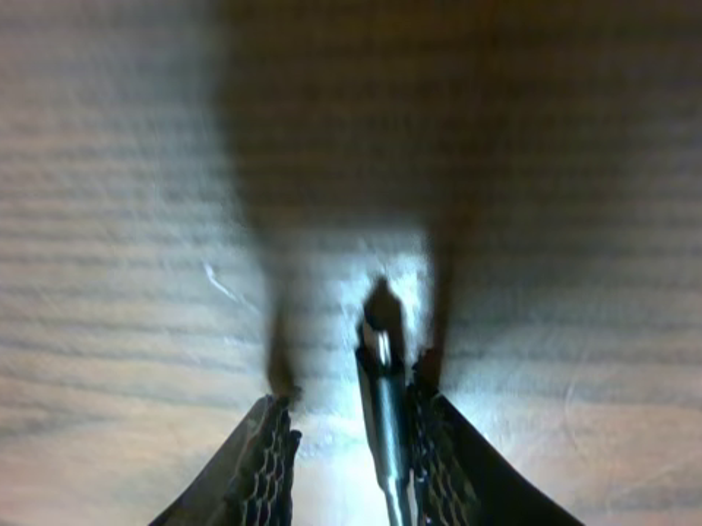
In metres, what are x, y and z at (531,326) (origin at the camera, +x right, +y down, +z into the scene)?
(0.030, 0.011, 0.080)

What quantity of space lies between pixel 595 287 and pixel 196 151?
0.207ft

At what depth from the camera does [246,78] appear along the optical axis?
60 millimetres

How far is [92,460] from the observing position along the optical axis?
12.0 centimetres

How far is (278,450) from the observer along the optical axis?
0.092m

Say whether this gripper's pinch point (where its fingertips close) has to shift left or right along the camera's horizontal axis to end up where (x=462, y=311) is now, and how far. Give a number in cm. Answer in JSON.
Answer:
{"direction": "right", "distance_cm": 2.2}

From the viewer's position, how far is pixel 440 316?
0.080 m

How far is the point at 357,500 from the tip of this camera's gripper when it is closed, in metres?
0.035

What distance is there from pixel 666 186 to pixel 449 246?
29 mm

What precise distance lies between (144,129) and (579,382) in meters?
0.084

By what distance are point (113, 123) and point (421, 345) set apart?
0.060m

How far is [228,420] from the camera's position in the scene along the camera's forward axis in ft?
0.341

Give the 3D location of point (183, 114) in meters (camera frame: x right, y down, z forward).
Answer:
(-0.023, -0.020, 0.063)

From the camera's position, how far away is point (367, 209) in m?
0.070

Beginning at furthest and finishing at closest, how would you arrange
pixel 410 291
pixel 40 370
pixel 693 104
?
pixel 40 370
pixel 410 291
pixel 693 104

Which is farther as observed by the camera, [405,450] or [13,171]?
[405,450]

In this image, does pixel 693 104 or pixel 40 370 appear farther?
pixel 40 370

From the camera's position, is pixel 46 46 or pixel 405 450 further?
pixel 405 450

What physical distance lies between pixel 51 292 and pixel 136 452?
51mm

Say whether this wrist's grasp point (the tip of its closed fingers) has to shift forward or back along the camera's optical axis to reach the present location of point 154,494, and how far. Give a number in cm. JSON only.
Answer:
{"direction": "forward", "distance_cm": 3.3}

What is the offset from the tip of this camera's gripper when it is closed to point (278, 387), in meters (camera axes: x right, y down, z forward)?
(-0.011, -0.009, 0.001)

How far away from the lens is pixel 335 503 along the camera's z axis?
12.1 cm

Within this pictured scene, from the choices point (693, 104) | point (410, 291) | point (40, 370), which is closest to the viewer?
point (693, 104)

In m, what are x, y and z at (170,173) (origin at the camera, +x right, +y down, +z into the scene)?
(-0.027, -0.013, 0.069)

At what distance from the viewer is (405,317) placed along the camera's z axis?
81 millimetres

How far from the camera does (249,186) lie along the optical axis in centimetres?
6.9

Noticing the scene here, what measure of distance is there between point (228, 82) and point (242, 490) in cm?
5.5
